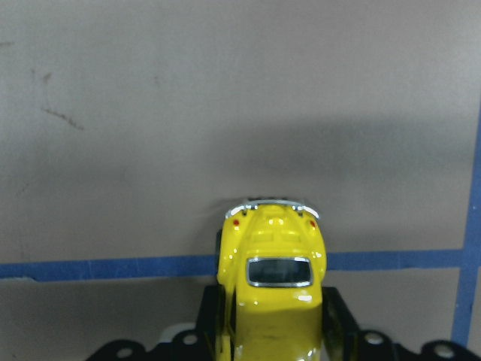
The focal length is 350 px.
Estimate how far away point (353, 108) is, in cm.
16.1
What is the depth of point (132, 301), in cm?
17.4
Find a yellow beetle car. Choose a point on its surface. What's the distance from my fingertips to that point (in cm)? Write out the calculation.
Where the fingertips would meet: at (269, 306), depth ≈ 16.0 cm
Yellow beetle car: at (271, 271), depth ≈ 13.4 cm
Forward = object depth - fingertip depth = 13.4 - 16.0 = -2.6 cm
Right of the fingertips ≈ -0.1 cm
Down from the fingertips ≈ -2.3 cm
Total distance = √(forward² + right² + down²) = √((-2.6)² + (-0.1)² + (-2.3)²) = 3.5 cm
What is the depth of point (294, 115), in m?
0.160
